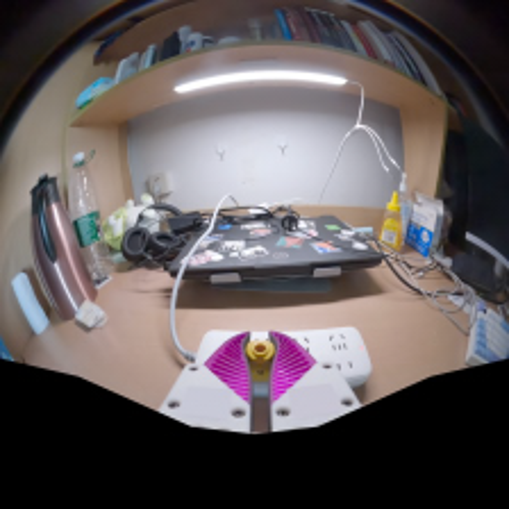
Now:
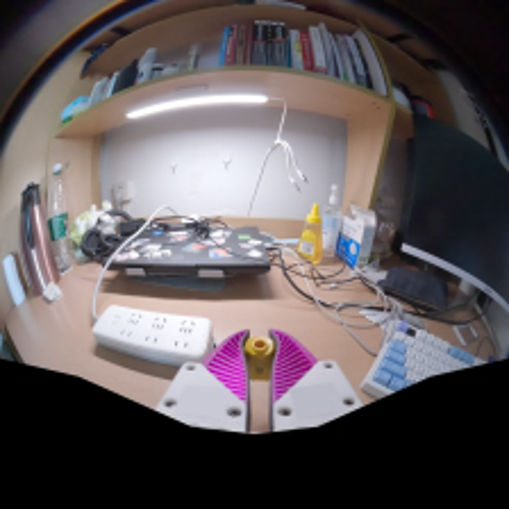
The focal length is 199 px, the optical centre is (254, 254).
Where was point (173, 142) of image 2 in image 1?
[219, 126]
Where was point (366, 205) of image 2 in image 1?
[432, 194]
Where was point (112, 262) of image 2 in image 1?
[187, 268]
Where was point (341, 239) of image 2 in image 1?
[412, 227]
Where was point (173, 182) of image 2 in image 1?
[223, 170]
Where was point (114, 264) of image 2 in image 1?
[191, 271]
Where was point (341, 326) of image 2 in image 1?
[442, 312]
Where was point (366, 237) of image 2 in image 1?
[438, 225]
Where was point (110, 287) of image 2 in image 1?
[180, 300]
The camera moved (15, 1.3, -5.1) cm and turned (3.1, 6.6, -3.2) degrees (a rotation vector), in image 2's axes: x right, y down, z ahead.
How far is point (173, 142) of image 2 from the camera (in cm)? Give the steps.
Same point in image 1: (219, 126)
Lens distortion: too large to triangulate
Depth by eye: about 64.8 cm
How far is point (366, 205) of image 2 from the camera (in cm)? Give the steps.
Same point in image 1: (432, 194)
Lens distortion: too large to triangulate
Depth by eye: about 45.8 cm
